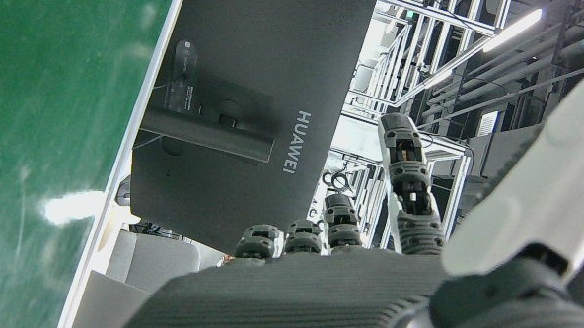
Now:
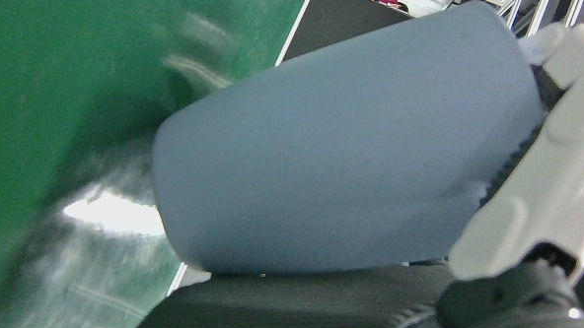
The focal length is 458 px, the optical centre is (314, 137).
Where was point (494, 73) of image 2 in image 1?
out of view
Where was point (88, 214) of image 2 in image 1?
out of view
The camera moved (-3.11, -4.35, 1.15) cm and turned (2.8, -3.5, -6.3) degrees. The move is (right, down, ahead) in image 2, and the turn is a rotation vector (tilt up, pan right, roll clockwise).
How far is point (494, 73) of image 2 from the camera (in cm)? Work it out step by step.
Same point in image 1: out of view, so can't triangulate
Depth ≈ 10.0 cm
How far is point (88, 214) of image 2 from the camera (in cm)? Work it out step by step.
Same point in image 1: out of view, so can't triangulate
Depth ≈ 12.2 cm
